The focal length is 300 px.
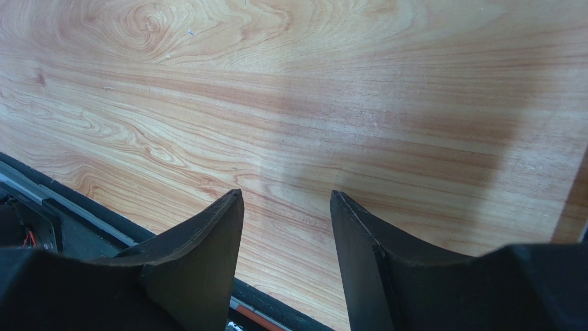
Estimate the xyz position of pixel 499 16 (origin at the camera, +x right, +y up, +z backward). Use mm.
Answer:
(74, 52, -103)

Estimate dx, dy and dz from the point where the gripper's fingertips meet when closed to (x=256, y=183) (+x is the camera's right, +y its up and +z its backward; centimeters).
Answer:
(-2.0, 0.6, -3.1)

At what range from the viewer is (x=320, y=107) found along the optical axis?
0.483ft

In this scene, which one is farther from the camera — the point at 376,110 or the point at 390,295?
the point at 376,110

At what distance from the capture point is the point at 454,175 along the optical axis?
0.122 metres

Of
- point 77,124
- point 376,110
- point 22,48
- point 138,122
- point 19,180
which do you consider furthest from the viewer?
point 19,180

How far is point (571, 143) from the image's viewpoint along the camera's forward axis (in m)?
0.100

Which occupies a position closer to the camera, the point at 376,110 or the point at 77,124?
the point at 376,110

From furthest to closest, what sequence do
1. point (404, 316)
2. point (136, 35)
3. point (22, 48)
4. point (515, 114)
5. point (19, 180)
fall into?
point (19, 180) > point (22, 48) > point (136, 35) > point (515, 114) > point (404, 316)

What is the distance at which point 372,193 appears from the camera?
5.59 inches

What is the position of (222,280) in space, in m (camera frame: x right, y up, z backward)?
(-0.025, -0.042, -0.106)

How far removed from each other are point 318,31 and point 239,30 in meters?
0.049

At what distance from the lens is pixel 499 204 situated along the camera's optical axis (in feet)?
0.377

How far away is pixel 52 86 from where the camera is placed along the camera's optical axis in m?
0.301

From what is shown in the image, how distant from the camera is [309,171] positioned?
0.158 m

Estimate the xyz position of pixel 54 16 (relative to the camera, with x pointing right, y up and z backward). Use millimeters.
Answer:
(-217, 136, -270)

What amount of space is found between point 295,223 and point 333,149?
2.00 inches

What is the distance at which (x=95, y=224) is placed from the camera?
329 mm

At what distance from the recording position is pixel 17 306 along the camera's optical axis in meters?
0.032

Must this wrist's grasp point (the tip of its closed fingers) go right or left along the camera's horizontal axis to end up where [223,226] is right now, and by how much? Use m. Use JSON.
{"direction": "left", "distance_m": 0.024}

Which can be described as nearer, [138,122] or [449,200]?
[449,200]

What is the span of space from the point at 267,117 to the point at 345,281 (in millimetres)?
93

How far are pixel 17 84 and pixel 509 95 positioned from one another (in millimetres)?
475

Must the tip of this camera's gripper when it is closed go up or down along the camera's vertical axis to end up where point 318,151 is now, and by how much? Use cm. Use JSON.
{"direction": "up", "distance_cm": 2.4}

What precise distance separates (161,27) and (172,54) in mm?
20

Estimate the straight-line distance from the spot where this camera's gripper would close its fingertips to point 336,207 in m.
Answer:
0.024
